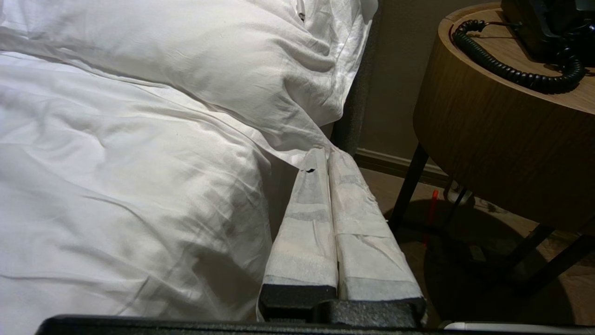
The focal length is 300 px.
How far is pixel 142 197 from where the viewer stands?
24.8 centimetres

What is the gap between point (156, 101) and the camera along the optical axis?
0.332 m

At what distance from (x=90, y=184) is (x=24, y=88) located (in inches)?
8.76

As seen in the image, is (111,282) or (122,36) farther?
(122,36)

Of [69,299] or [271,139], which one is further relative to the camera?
[271,139]

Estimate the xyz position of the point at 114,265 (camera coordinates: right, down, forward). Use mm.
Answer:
(-128, 64, 211)

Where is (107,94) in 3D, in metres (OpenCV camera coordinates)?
(-0.220, -0.092, 0.346)

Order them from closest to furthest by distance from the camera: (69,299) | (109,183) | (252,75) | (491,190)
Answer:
(69,299) < (109,183) < (252,75) < (491,190)

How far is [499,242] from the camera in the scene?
876 millimetres

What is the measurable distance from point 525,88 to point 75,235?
45.8cm

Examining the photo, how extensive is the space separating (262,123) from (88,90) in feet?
0.693

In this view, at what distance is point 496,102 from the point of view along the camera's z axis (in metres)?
0.353

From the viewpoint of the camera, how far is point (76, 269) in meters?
0.203

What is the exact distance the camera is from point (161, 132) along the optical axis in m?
0.298

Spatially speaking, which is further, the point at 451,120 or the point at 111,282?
the point at 451,120

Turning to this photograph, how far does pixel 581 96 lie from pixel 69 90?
58.4 centimetres

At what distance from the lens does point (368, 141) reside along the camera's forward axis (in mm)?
1019

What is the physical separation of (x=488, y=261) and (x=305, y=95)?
76.9 centimetres

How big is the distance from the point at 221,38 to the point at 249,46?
3.2cm

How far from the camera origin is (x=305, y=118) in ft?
1.157

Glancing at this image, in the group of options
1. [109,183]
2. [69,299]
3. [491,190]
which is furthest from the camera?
[491,190]

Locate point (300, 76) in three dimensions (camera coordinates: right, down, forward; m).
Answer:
(0.002, -0.115, 0.353)

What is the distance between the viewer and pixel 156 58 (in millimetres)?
337
